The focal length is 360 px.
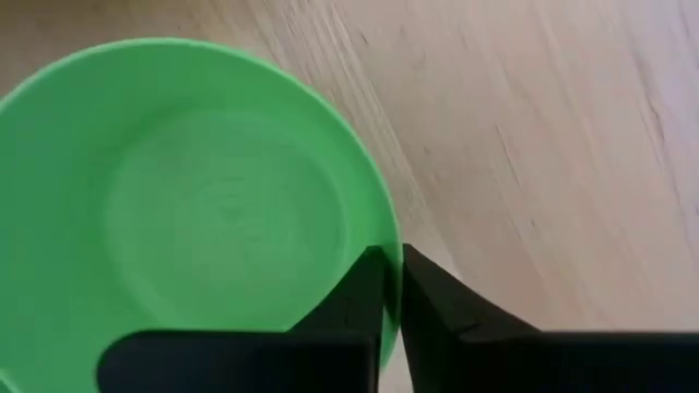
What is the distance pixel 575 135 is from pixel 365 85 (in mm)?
85

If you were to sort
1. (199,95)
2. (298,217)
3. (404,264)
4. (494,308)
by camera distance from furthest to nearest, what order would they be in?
(298,217) > (199,95) > (404,264) > (494,308)

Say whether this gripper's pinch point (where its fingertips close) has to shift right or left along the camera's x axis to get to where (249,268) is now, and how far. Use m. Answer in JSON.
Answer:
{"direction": "left", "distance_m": 0.051}

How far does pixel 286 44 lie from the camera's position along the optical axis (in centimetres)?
12.4

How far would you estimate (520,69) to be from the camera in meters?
0.131

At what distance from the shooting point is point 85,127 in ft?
0.347

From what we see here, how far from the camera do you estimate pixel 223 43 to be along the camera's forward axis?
0.122 metres

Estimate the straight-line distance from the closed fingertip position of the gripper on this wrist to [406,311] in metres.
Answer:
0.025

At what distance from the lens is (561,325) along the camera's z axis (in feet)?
0.505

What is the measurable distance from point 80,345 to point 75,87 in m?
0.079

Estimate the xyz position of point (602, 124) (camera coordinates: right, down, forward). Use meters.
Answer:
(0.097, -0.028, 0.136)

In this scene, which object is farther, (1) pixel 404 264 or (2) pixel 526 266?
(2) pixel 526 266

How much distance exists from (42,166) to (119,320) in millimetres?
59

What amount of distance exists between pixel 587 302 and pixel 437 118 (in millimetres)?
105

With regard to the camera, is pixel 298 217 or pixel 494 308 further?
pixel 298 217

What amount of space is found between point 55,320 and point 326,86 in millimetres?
115

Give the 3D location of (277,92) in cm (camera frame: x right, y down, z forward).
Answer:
(-2.3, -3.3, 11.0)

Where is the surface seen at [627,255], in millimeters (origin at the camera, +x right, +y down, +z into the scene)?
(118, 25, 150)

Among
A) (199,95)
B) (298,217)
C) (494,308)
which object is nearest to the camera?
(494,308)

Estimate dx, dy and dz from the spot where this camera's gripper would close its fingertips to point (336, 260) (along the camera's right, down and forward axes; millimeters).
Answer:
(-17, 6, 32)

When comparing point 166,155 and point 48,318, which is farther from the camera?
point 166,155

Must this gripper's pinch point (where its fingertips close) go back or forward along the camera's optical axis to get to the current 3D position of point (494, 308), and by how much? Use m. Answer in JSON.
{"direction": "back", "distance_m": 0.043}

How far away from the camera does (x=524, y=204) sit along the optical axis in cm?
14.4

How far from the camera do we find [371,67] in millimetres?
128

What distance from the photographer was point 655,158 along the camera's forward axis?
14.0cm

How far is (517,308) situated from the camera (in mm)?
152

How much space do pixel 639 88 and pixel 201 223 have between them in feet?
0.569
